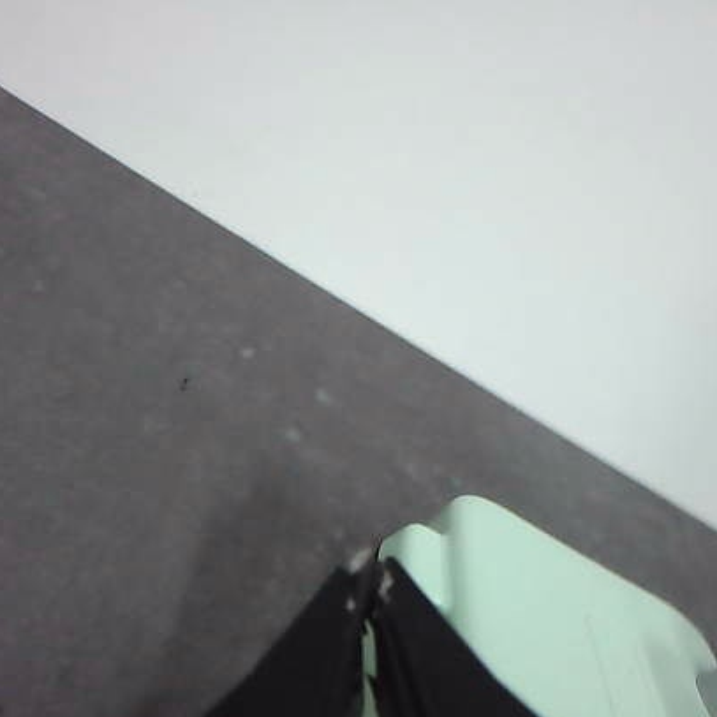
Q1. how far sideways is the flat griddle cover at (557, 649) from the tool tip
A1. 7.8 cm right

Q2. What is the vertical displacement of the flat griddle cover at (557, 649) from the gripper axis in the gripper's own frame?
A2. 14.2 cm down

Q3. The flat griddle cover at (557, 649): how far in front of the fingers, along the direction the hand points?
A3. 15.8 cm

